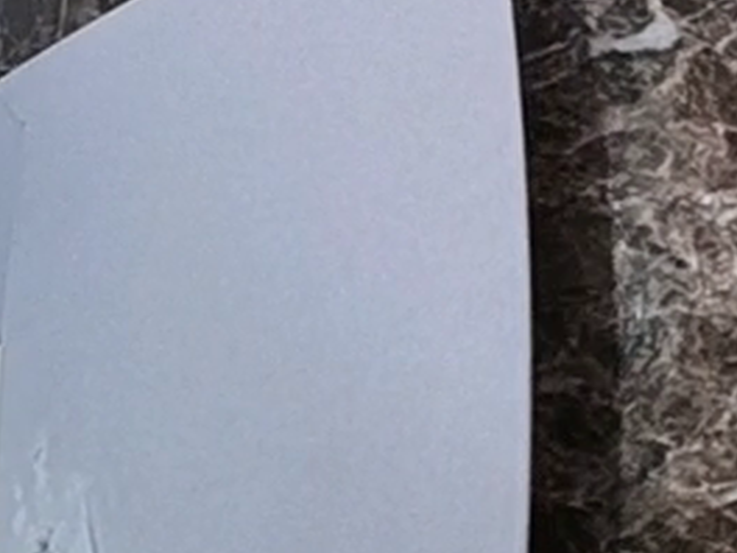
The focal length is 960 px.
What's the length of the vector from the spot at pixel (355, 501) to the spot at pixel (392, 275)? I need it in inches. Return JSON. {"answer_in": 1.0}
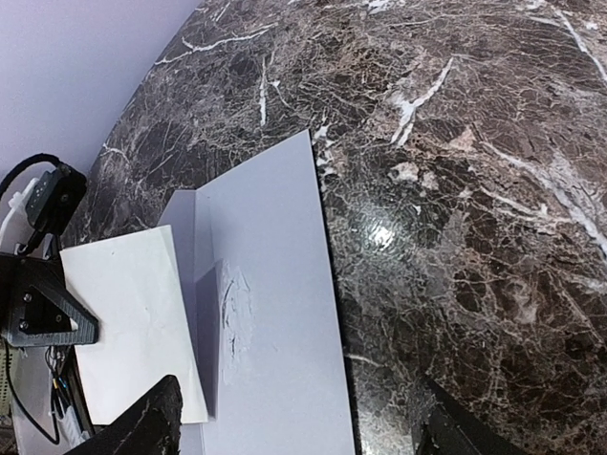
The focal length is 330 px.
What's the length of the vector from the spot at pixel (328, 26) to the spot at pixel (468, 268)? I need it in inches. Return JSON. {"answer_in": 8.7}
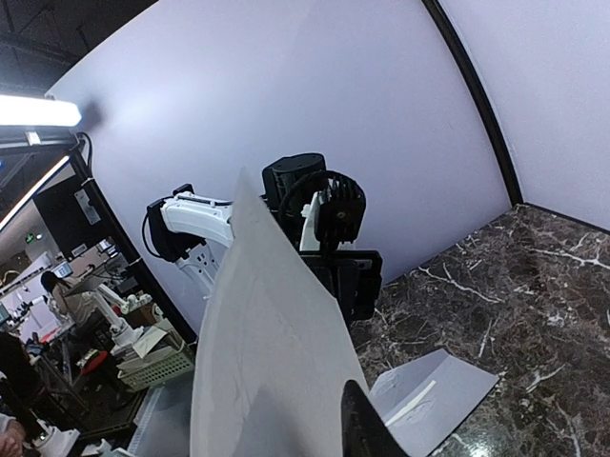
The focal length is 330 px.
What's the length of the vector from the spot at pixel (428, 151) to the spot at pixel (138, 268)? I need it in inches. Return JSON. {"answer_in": 32.1}
